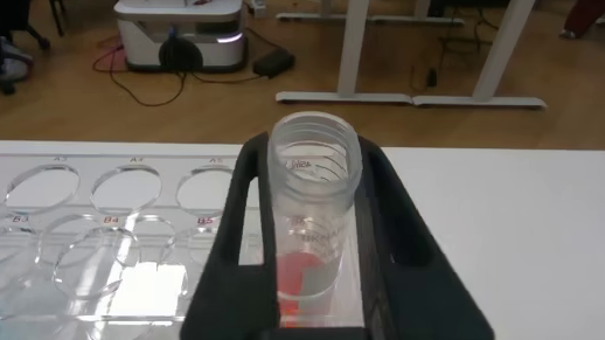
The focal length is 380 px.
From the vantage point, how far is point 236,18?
1682 mm

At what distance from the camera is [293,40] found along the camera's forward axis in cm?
212.6

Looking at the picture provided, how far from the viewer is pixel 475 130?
1565mm

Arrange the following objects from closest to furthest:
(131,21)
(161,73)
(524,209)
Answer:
(524,209) < (131,21) < (161,73)

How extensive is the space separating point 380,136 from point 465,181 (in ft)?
4.11

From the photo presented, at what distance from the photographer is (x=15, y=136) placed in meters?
1.36

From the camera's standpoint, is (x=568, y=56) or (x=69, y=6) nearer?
(x=568, y=56)

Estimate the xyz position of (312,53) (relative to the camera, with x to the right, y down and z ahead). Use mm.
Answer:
(51, -624, 2009)

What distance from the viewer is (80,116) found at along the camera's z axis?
1.48 m

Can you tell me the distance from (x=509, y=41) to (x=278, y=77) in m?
0.97

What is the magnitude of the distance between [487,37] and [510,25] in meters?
0.93

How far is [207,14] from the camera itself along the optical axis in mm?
1614

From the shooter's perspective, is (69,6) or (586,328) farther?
(69,6)

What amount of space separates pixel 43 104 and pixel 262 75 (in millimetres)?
961

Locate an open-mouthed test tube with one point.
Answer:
[313,217]

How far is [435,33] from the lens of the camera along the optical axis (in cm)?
230.4

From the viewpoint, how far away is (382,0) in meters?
2.71

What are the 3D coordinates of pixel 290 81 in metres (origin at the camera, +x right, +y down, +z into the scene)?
(-0.060, -0.421, 1.781)
